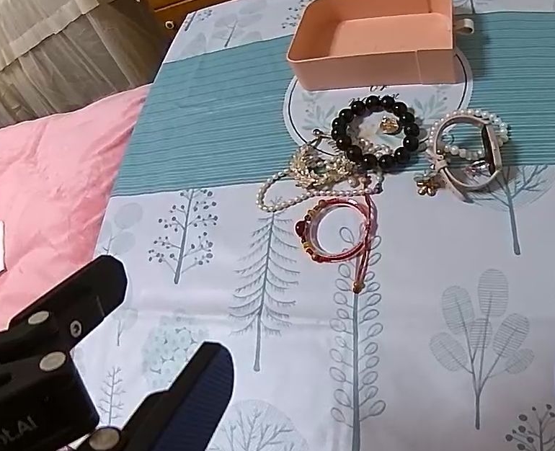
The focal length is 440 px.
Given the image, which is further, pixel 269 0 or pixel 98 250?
pixel 269 0

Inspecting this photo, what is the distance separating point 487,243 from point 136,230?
14.47 inches

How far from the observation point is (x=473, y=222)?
33.5 cm

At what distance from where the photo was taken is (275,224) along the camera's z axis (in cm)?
41.1

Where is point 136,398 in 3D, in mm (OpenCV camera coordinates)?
(-144, 162, 390)

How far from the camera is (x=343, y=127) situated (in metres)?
0.406

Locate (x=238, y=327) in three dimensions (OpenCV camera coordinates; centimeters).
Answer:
(-3.6, 8.8, 37.9)

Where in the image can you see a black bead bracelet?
(375, 132)

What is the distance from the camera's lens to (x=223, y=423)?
0.345 m

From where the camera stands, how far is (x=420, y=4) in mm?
462

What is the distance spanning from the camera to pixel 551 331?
270mm

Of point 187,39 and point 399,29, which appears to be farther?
point 187,39

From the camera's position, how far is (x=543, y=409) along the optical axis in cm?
24.9

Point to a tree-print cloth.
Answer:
(538, 276)

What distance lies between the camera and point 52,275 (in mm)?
719

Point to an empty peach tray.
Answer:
(375, 45)

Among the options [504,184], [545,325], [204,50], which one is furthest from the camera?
[204,50]

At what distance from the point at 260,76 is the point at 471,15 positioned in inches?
10.52

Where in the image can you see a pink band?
(469,153)

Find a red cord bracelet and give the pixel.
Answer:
[339, 233]

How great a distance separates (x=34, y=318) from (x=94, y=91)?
5.728 feet

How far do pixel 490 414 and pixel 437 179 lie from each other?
0.669 ft
